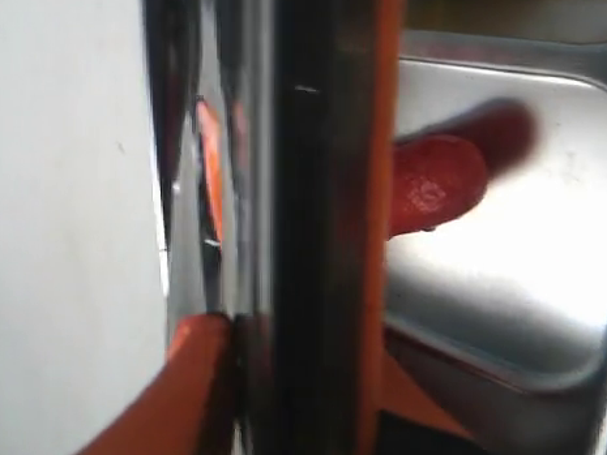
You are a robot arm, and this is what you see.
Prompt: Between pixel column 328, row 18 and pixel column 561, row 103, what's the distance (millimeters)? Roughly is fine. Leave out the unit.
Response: 138

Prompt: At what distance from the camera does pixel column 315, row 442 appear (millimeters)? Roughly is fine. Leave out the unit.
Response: 74

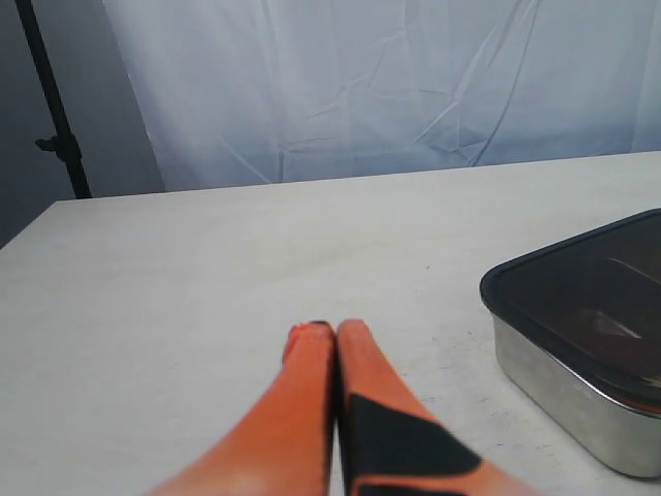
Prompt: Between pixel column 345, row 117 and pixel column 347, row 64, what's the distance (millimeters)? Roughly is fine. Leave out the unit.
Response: 72

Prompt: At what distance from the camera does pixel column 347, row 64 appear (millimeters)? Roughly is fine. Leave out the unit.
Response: 678

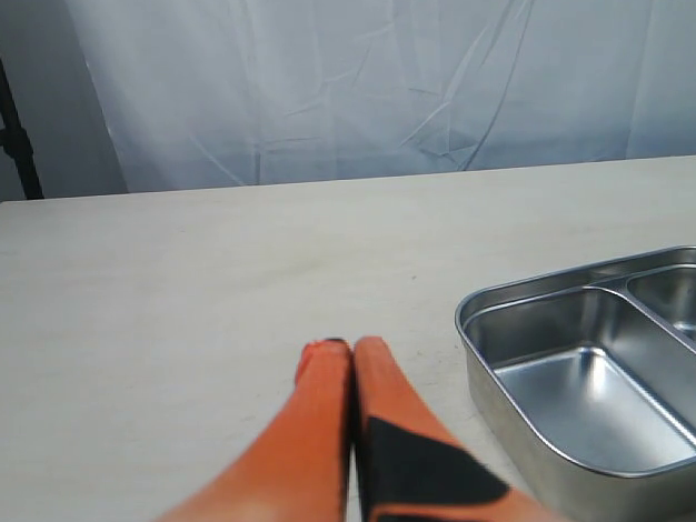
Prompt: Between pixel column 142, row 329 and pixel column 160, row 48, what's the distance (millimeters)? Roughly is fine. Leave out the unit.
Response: 380

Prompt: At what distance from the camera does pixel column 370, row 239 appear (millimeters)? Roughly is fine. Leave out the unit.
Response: 551

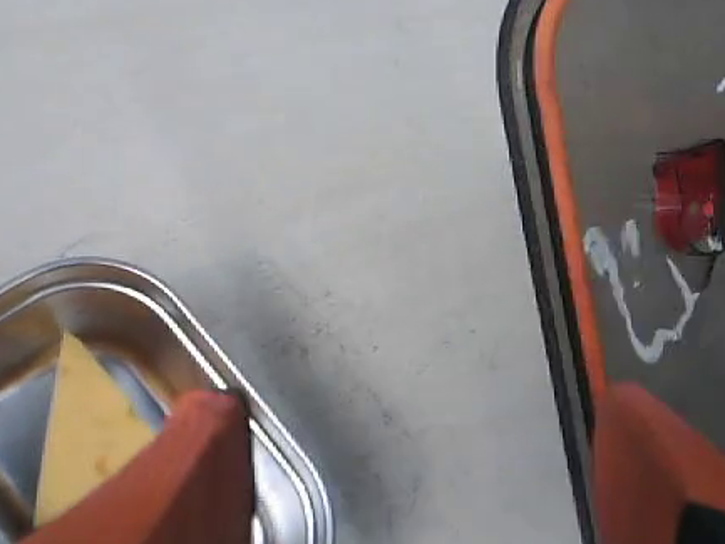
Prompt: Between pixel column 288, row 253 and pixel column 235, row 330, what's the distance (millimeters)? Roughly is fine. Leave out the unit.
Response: 45

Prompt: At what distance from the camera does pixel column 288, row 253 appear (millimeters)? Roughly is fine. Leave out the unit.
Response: 387

